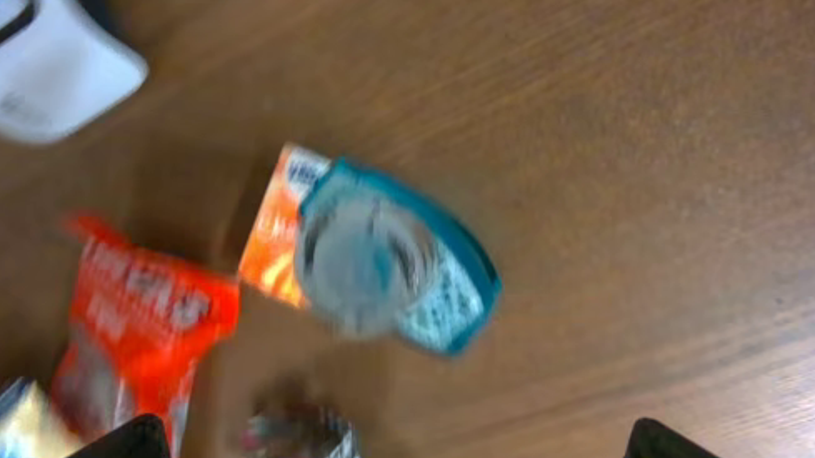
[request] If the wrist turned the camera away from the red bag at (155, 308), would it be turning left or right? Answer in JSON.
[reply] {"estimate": "right"}
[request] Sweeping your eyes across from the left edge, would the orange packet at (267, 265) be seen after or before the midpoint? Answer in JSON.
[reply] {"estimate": "before"}
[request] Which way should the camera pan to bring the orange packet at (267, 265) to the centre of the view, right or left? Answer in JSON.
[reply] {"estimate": "left"}
